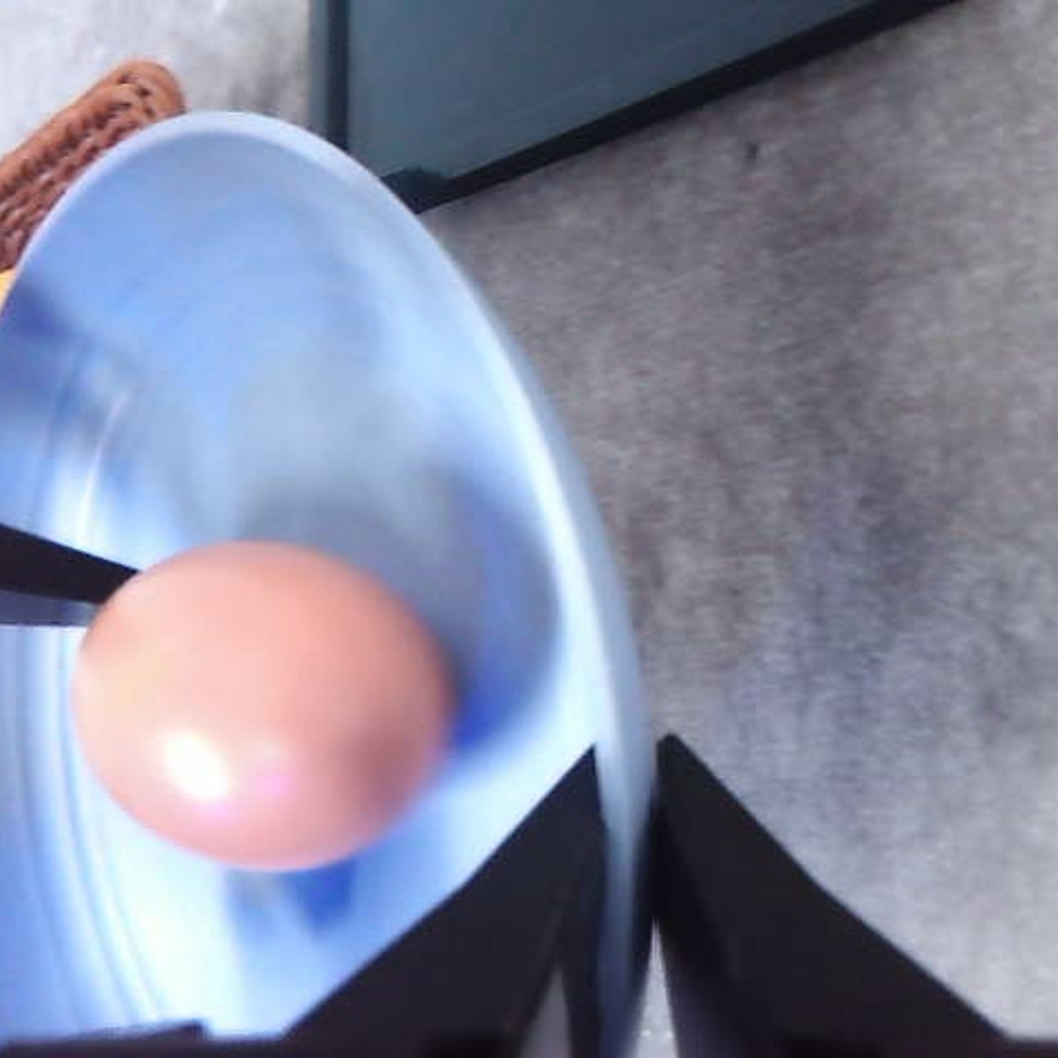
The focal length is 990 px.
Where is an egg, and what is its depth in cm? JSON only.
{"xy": [265, 695], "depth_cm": 13.6}
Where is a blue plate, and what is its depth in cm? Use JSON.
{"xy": [241, 347], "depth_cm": 17.8}
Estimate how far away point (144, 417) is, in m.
0.20
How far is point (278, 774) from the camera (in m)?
0.14
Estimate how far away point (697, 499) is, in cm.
21.8
